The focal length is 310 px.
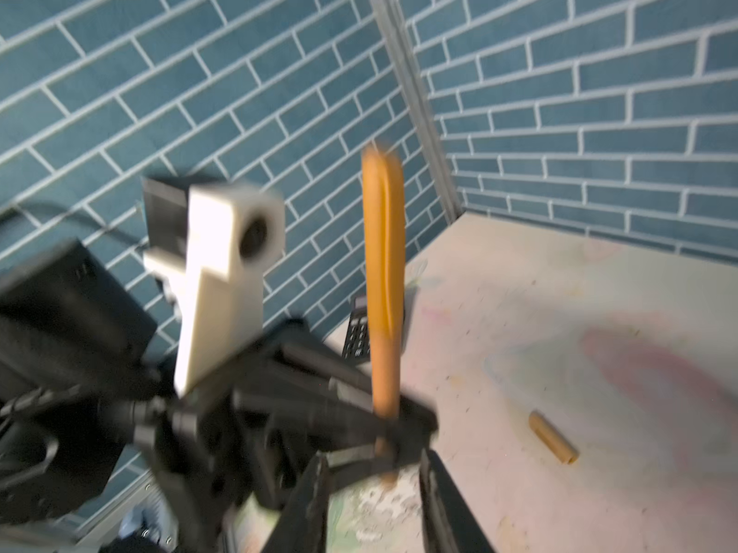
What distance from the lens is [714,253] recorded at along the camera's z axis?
1.338ft

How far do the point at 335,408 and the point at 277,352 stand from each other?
45 millimetres

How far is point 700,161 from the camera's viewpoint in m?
0.366

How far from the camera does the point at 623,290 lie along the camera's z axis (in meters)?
0.432

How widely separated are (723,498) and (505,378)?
0.206 m

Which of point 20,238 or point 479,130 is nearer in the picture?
point 20,238

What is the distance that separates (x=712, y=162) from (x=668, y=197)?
0.061 meters

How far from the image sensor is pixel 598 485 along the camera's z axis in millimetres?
297

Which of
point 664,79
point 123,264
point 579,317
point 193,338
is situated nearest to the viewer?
point 193,338

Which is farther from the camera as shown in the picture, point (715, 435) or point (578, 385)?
point (578, 385)

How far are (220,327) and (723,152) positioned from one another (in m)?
0.524

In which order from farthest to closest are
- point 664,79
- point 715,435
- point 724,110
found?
point 664,79
point 724,110
point 715,435

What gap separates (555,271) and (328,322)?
465 mm

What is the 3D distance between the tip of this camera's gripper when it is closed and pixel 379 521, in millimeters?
349

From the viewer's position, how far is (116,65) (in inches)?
17.35

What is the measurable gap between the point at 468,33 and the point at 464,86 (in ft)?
0.255

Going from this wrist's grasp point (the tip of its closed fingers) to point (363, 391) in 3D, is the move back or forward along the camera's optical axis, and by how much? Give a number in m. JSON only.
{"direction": "forward", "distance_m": 0.037}

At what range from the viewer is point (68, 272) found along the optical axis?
13.2 centimetres

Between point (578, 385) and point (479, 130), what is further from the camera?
point (479, 130)

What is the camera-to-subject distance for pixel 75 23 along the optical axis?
1.355 feet

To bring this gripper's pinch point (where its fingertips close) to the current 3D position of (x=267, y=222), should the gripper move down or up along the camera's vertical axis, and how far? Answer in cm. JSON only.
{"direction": "up", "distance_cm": 7.2}

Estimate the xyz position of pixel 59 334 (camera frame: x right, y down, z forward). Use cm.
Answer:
(-12.8, 2.3, 12.9)

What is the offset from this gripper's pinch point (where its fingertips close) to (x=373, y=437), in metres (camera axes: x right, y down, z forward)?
(0.002, 0.001, 0.019)

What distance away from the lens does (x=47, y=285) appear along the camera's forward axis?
0.125 meters

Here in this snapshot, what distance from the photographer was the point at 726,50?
0.306m

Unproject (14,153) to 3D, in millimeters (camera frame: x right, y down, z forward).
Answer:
(-462, -150, 415)

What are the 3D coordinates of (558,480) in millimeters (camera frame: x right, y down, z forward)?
(197, 199, 314)
